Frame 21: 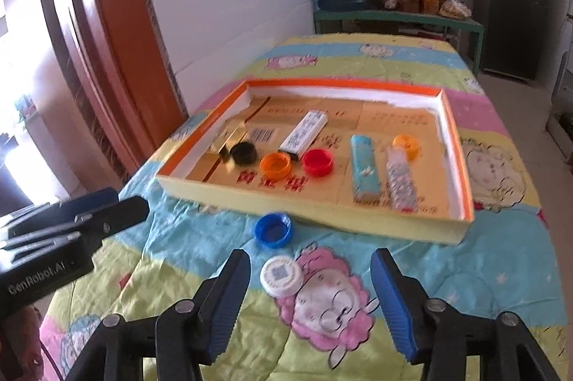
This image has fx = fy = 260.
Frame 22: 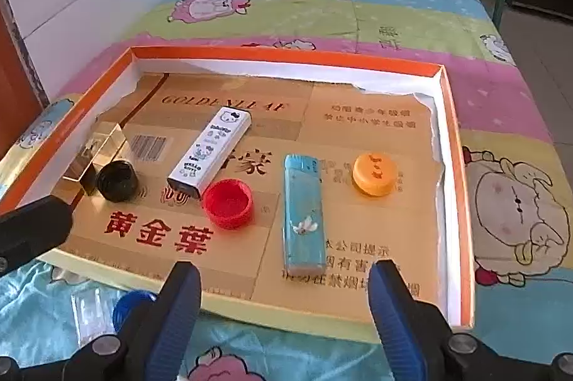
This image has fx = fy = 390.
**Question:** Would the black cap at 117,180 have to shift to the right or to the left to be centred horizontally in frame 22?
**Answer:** right

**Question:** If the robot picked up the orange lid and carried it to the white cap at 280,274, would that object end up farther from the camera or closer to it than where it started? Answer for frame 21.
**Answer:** closer

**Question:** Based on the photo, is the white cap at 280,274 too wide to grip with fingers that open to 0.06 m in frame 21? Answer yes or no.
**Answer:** no

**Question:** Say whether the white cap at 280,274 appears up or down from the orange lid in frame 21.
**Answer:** down

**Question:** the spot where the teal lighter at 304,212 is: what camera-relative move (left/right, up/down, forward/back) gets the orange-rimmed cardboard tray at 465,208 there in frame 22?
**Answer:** 0.089 m to the left, 0.004 m down, 0.026 m forward

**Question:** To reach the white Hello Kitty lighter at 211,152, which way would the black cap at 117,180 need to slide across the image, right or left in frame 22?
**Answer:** right

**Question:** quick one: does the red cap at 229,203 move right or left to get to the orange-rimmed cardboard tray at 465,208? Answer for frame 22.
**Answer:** right

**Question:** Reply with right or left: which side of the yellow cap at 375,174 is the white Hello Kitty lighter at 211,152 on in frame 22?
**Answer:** left

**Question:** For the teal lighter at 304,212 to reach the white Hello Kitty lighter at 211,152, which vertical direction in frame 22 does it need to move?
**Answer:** up

